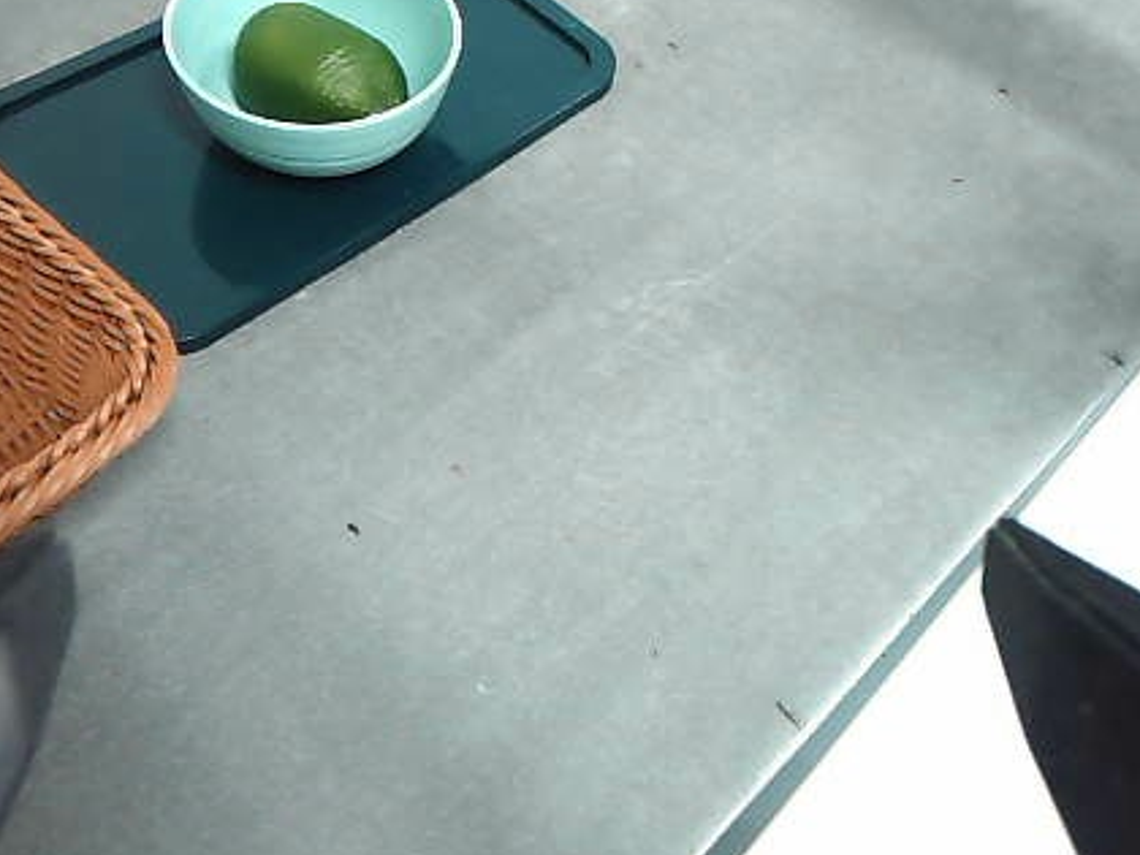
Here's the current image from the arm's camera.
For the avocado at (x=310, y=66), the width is 69 millimeters.
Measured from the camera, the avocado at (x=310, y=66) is 508 millimeters away.
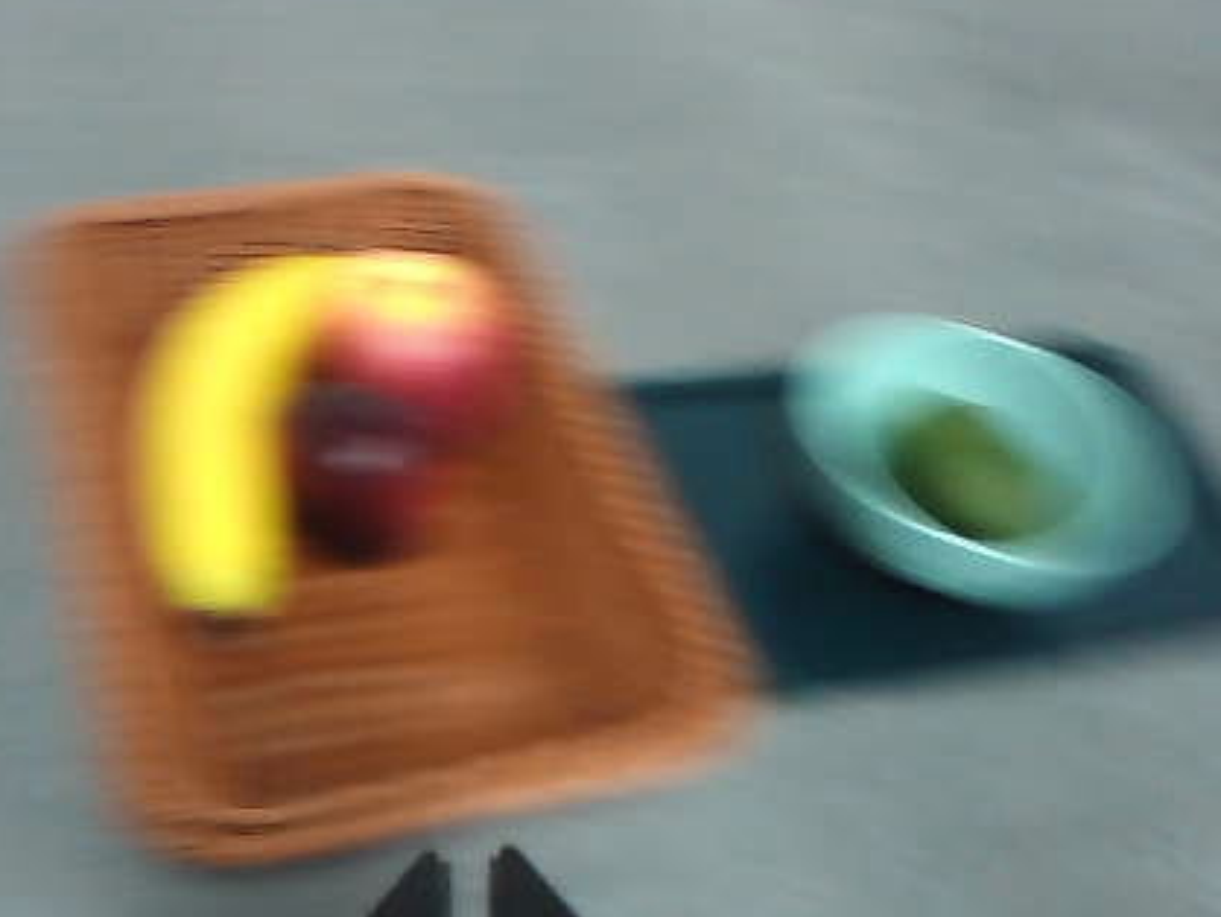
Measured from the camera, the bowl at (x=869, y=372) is 534 millimeters away.
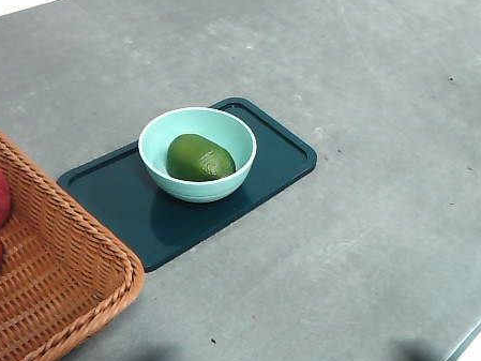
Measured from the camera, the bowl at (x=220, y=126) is 546 millimeters away.
